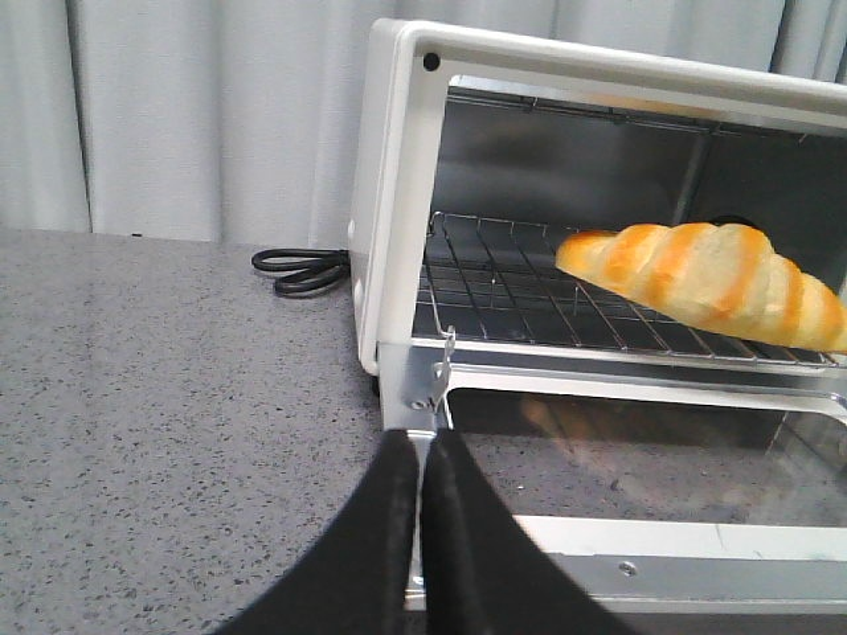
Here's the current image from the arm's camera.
How far is the bread from where the fingertips are?
1: 257 mm 2: 73 mm 3: 137 mm 4: 39 mm
1

